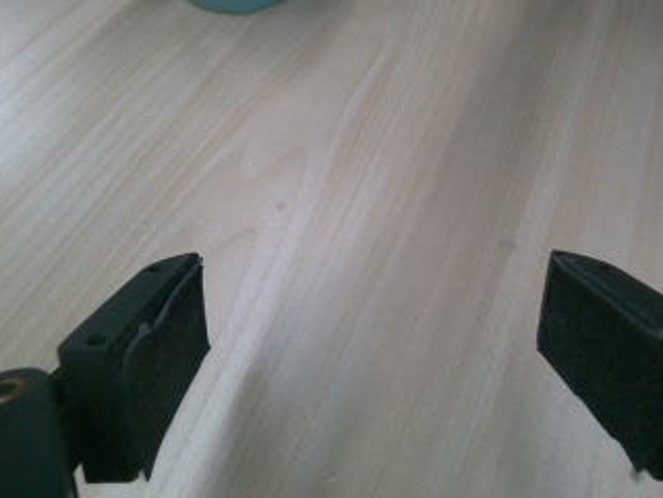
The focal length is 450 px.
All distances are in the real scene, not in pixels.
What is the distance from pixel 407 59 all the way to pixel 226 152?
94 mm

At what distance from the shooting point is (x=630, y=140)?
0.19 metres

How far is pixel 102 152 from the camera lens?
0.573ft

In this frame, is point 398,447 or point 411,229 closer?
point 398,447

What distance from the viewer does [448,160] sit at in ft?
0.60

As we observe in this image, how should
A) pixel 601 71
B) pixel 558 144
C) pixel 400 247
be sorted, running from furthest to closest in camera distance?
pixel 601 71 → pixel 558 144 → pixel 400 247

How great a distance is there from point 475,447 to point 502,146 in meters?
0.12

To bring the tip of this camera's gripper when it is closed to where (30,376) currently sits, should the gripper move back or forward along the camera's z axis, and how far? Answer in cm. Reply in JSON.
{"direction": "back", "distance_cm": 5.1}

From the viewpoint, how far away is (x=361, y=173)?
0.18m

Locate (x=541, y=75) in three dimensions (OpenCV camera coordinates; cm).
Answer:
(9.7, -8.0, 20.6)

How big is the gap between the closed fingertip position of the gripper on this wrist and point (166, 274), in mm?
50

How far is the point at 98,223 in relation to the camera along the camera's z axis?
6.36 inches

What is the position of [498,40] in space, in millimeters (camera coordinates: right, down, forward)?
(80, -100, 215)

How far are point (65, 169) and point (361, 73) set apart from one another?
12.8 cm

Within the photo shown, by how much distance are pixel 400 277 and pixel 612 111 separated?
129mm

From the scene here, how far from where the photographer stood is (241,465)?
131mm

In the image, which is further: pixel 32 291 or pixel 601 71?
pixel 601 71

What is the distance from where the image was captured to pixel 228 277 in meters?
0.15

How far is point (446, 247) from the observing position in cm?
16.4

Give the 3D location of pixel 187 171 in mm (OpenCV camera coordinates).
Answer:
(-55, -30, 173)

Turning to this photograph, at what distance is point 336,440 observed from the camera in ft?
0.44

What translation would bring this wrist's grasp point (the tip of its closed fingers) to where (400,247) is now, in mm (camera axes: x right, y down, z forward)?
(16, -8, 50)

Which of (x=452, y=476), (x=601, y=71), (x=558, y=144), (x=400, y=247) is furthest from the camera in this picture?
(x=601, y=71)

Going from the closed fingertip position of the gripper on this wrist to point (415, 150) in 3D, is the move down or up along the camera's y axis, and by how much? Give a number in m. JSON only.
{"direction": "up", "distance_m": 0.047}

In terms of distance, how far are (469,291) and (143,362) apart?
0.12 m

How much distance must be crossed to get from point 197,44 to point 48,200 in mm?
94

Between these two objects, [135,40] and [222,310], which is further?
[135,40]
